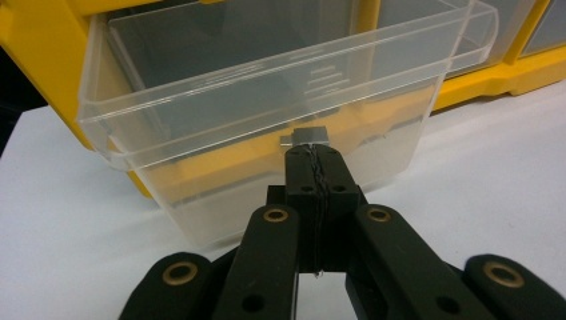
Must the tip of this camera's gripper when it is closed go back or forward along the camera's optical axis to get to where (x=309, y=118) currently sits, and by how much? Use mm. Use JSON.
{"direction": "back", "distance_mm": 18}

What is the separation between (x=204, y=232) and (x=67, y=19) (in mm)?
93

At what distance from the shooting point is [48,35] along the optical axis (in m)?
0.09

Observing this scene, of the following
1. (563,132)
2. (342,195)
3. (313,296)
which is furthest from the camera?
(563,132)

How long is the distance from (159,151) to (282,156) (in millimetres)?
42

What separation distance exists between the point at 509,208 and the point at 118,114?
188 mm

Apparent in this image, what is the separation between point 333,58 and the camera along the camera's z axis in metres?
0.08

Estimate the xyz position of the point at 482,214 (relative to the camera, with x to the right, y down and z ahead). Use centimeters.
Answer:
(10.8, 2.9, 15.6)

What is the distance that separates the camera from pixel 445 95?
193 millimetres

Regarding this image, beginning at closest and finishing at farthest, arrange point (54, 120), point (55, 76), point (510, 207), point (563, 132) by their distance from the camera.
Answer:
1. point (55, 76)
2. point (510, 207)
3. point (563, 132)
4. point (54, 120)

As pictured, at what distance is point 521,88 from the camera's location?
0.21m

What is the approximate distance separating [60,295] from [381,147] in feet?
0.57

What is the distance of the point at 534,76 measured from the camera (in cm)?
20.6

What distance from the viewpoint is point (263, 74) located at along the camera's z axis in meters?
0.07

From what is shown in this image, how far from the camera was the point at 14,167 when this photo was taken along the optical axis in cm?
20.4

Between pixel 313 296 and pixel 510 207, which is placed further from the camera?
pixel 510 207

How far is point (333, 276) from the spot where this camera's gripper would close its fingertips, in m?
0.06

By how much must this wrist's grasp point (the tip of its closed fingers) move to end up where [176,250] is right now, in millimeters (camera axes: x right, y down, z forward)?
(-66, 40, 39)

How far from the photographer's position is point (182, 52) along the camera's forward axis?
14.1 centimetres

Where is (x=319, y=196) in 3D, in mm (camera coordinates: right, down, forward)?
(10, 10, 79)

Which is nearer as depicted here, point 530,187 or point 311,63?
point 311,63

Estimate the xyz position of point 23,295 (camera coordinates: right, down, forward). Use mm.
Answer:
(-129, 67, 143)

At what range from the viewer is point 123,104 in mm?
66

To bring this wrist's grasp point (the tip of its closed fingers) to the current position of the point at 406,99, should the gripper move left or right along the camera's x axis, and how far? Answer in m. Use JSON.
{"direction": "right", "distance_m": 0.037}

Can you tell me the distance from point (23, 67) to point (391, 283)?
0.13 meters

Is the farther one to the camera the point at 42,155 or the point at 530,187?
the point at 42,155

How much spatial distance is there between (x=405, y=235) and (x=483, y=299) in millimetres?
18
